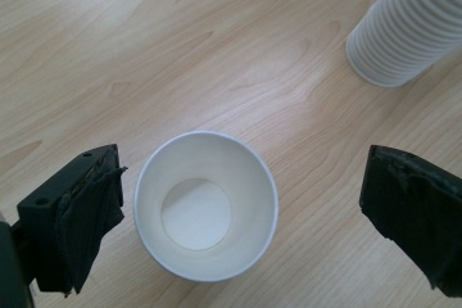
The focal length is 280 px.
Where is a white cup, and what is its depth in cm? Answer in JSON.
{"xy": [205, 205], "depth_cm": 21.4}
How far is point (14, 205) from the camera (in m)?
0.199
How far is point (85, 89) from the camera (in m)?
0.230
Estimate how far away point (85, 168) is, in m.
0.076
